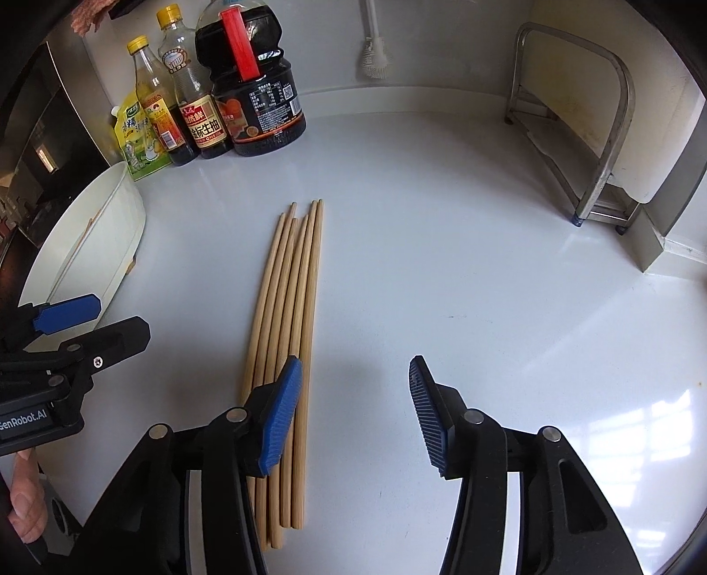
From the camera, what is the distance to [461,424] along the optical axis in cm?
7.4

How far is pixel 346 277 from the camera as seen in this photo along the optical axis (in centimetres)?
18.3

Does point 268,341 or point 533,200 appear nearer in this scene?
point 268,341

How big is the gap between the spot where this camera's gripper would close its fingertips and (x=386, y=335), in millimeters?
39

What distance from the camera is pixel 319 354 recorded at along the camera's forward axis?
15.9 cm

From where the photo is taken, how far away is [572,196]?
0.587 ft

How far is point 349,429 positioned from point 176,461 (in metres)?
0.10

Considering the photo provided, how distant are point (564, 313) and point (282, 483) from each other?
8.21 inches

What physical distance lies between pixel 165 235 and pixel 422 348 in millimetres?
286

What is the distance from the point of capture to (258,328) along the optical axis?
167 millimetres

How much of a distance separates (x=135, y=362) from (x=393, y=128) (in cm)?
36.9

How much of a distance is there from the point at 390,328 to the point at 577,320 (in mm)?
137

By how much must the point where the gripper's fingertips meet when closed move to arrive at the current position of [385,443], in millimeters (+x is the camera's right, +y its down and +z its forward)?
(15, 39, 1)

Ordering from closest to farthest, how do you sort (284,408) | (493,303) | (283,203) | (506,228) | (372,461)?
(284,408), (372,461), (493,303), (506,228), (283,203)

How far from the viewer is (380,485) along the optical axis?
0.12 meters

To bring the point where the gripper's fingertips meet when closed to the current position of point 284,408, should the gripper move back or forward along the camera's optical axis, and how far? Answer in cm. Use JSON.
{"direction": "back", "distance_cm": 3.6}

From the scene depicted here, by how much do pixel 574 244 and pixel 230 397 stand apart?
0.946 feet

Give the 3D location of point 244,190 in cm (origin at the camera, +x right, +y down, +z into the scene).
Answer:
(-11.7, -11.7, 25.3)

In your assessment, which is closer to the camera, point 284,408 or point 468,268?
point 284,408

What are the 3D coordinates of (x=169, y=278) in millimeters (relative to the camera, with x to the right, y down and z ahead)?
(-171, -21, 208)

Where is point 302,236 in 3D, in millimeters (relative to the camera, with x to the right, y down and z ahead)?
(-40, -49, 201)

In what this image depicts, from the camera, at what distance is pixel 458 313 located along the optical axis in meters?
0.16

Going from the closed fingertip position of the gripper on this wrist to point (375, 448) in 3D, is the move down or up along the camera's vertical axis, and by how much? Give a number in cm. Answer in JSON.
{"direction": "down", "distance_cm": 4.2}

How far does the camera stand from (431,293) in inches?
6.68

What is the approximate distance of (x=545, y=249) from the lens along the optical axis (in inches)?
6.88

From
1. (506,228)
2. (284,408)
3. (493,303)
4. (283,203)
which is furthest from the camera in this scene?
(283,203)

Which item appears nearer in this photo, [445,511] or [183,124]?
[445,511]
